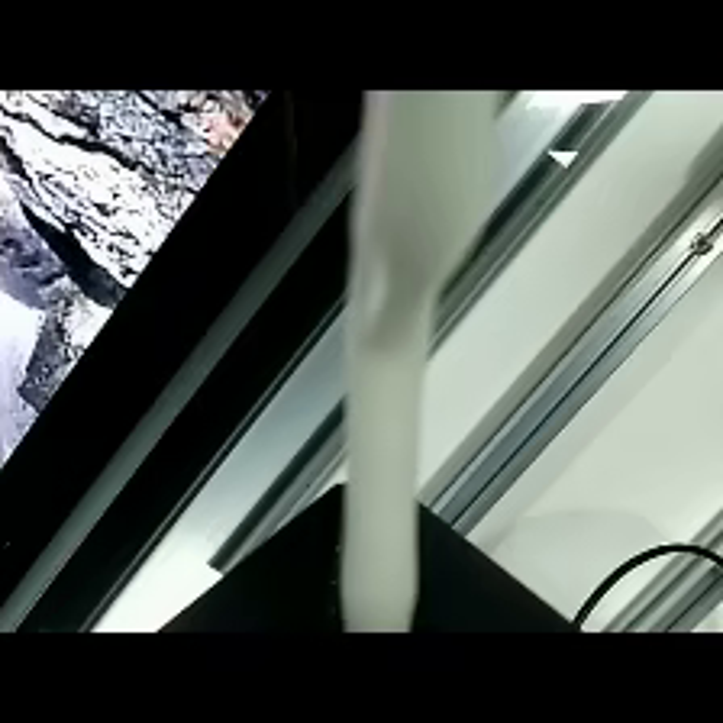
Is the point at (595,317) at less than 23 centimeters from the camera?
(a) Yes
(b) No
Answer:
b
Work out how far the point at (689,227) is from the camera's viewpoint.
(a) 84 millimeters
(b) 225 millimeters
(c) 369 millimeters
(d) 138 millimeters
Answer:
c
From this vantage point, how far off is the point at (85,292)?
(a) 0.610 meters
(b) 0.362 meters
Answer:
b
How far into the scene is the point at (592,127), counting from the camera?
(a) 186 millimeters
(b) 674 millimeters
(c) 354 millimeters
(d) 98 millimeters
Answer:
c
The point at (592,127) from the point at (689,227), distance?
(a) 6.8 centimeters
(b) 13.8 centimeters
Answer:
a
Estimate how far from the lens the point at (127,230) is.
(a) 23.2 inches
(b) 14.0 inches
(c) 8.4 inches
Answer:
b
